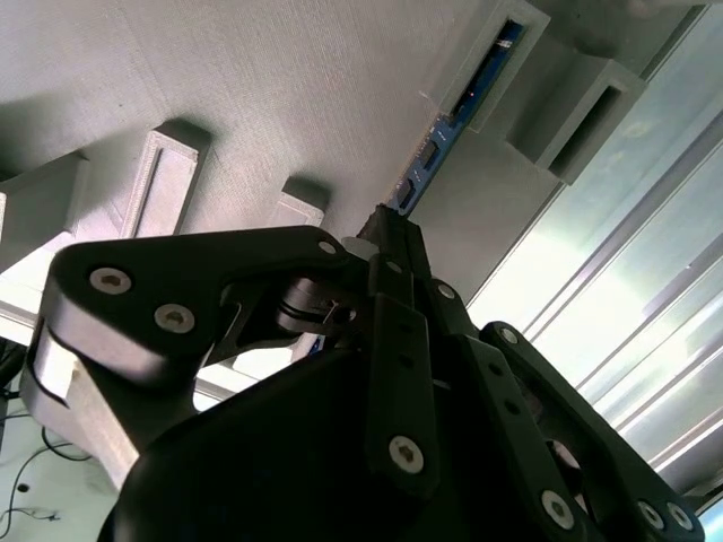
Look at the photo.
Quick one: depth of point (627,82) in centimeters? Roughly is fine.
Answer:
13
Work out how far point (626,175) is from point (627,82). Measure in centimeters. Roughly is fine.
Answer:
5
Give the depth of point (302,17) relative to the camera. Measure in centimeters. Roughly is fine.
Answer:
14
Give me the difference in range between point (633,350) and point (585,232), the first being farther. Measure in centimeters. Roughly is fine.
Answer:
3
